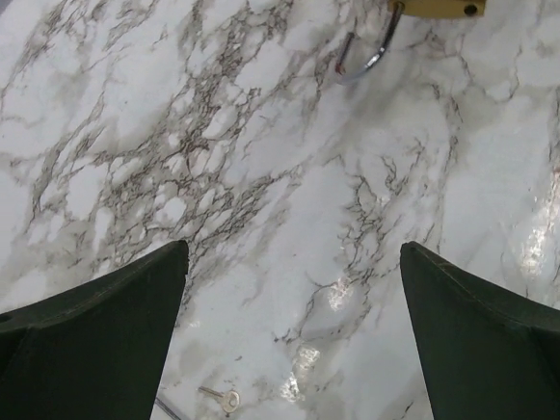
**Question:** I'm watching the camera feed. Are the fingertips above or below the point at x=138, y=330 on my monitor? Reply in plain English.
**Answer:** The fingertips appear above the point at x=138, y=330 in the picture.

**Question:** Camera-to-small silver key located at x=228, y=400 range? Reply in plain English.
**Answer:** The small silver key located at x=228, y=400 lies at roughly 286 millimeters from the camera.

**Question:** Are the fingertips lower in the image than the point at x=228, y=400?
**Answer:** No.

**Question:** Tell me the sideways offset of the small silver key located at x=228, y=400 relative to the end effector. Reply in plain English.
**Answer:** The off-center distance of the small silver key located at x=228, y=400 from the gripper centerline is 56 millimeters to the left.

